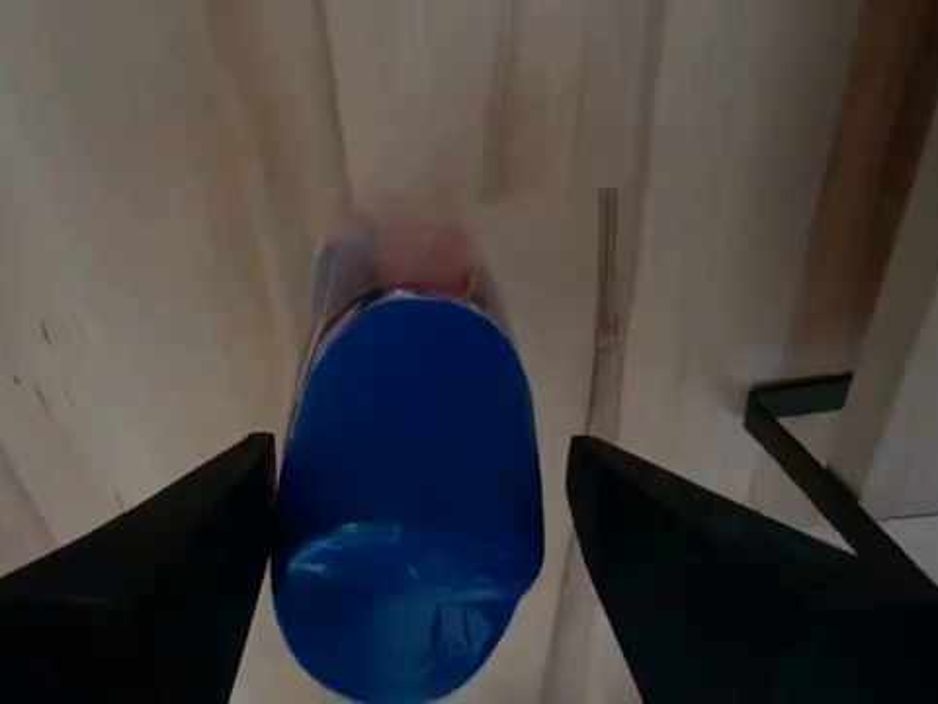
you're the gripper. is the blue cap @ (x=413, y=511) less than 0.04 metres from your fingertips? yes
